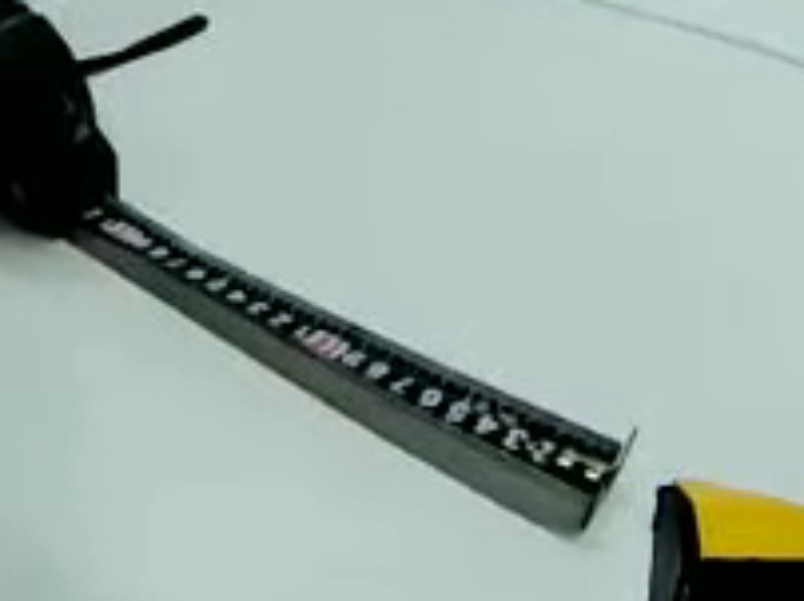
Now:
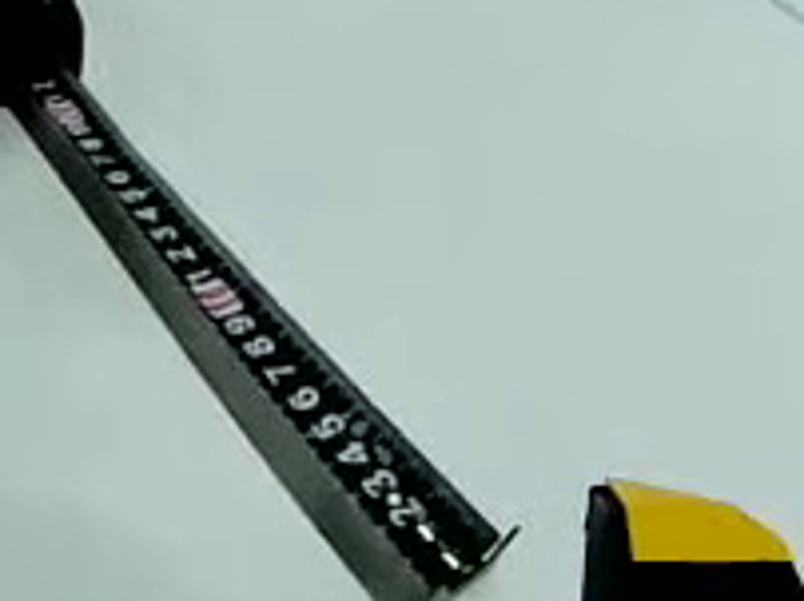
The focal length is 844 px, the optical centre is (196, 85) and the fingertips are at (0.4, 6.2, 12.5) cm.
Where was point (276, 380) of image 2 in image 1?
[403, 391]
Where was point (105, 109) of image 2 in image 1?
[155, 221]
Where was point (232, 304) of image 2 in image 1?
[340, 346]
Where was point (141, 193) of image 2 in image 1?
[221, 282]
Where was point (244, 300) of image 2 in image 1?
[348, 340]
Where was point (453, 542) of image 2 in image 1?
[591, 458]
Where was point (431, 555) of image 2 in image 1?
[576, 474]
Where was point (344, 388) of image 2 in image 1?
[458, 380]
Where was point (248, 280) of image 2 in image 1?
[344, 324]
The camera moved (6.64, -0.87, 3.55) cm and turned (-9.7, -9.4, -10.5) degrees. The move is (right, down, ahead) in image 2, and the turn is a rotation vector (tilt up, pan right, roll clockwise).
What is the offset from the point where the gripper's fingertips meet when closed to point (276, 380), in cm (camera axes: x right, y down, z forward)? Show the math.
Same point in image 1: (403, 391)
Lens distortion: large, but it mostly cancels out here
With the camera's turn undone = (403, 391) rotated by (9.7, 9.4, 10.5) degrees = (494, 293)
Parallax in x = 494 - 276 = 218 px
Pixels from centre = 494 - 196 = 298 px
Depth = (focal length * move right - pixels from centre * move ahead) / parallax = (844 * 6.64 - 298 * 3.55) / 218 = (5604.16 - 1057.9) / 218 = 4546.26 / 218 = 20.9 cm
Right of the camera: about 2.1 cm
Down from the camera: about 7.6 cm
Offset = (right, down, depth) - fingertips = (2.1, 7.6, 20.9) - (0.4, 6.2, 12.5) = (1.7, 1.4, 8.4) cm
If I closed now, would that point be between the fingertips? no
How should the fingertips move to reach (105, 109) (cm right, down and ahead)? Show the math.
Same point in image 1: (155, 221)
Lens distortion: small
With the camera's turn undone = (155, 221) rotated by (9.7, 9.4, 10.5) degrees = (282, 81)
Parallax in x = 282 - 105 = 177 px
Pixels from centre = 282 - 196 = 86 px
Depth = (focal length * move right - pixels from centre * move ahead) / parallax = (844 * 6.64 - 86 * 3.55) / 177 = (5604.16 - 305.3) / 177 = 5298.86 / 177 = 29.9 cm
Right of the camera = (x - centre x) * depth / focal length = (105 - 196) * 29.9 / 844 = -3.2 cm
Down from the camera = (y - centre y) * depth / focal length = (109 - 85) * 29.9 / 844 = 0.9 cm
Offset = (right, down, depth) - fingertips = (-3.2, 0.9, 29.9) - (0.4, 6.2, 12.5) = (-3.6, -5.3, 17.4) cm
If I closed now, would that point be between the fingertips? no
